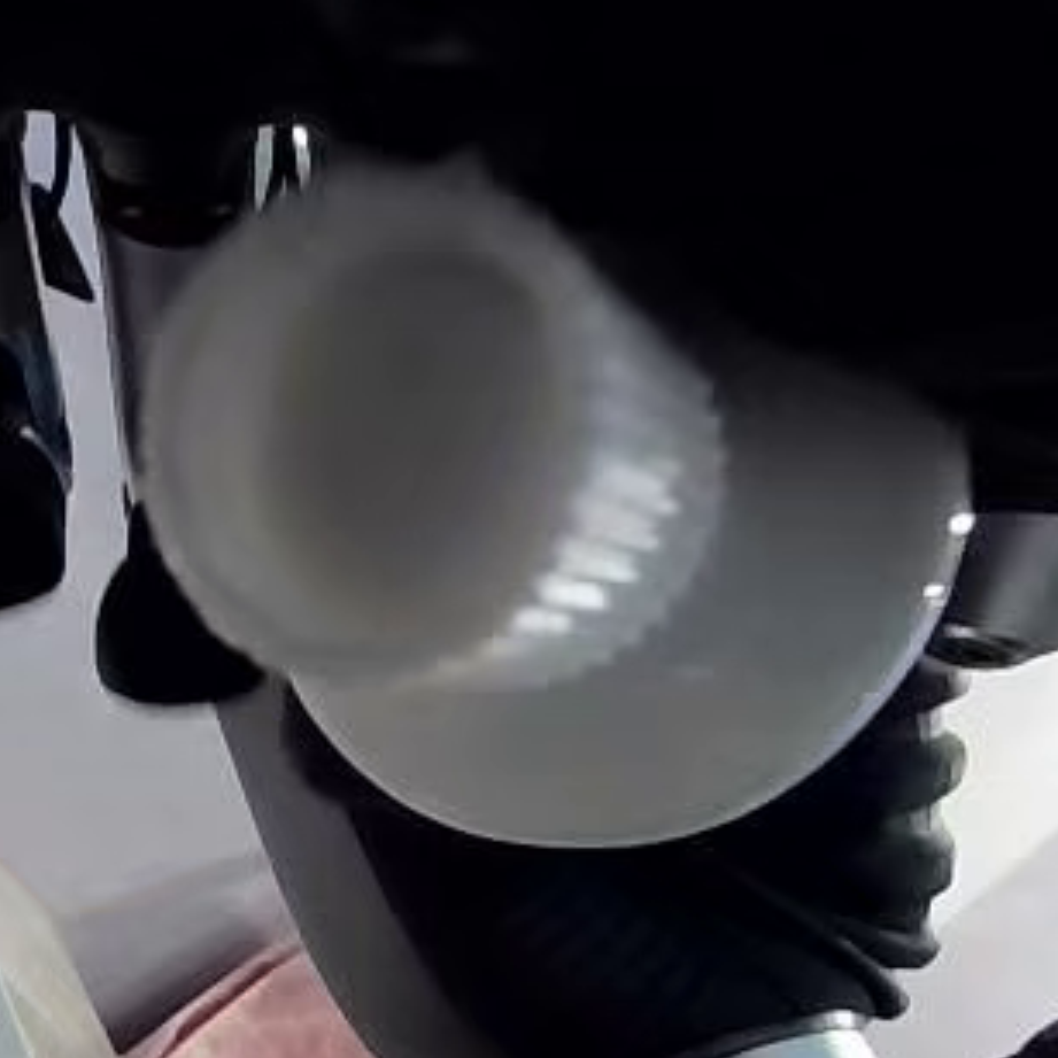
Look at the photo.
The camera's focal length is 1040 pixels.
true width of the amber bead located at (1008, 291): No amber bead in this image
the white cap located at (473, 529) real width: 4.0 cm
